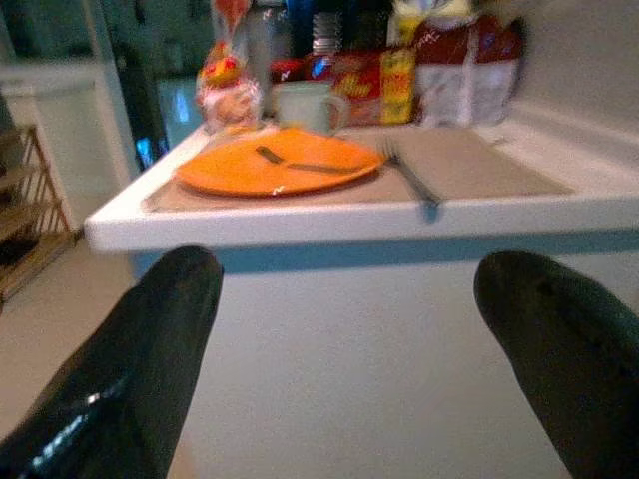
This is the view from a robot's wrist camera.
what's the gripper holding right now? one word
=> Nothing
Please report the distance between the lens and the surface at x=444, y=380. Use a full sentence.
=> The surface at x=444, y=380 has a depth from the camera of 498 millimeters.
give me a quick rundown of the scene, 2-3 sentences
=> A white counter or tabletop has a tan mat on it, with an orange plate and some cutlery in front. Behind those are a pale mug and some colourful packages, all a bit blurry. Two dark gripper fingers frame the view from below, and there's a wooden rack on the floor at the left.
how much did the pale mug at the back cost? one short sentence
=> Can't tell the mug's price from a photo.
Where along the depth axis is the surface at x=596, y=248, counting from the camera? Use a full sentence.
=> The surface at x=596, y=248 appears at a camera distance of 419 millimeters.
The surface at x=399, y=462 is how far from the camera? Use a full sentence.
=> The depth at the surface at x=399, y=462 is 573 millimeters.
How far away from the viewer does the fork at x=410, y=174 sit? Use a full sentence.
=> From where the picture was taken, the fork at x=410, y=174 is about 452 millimeters away.
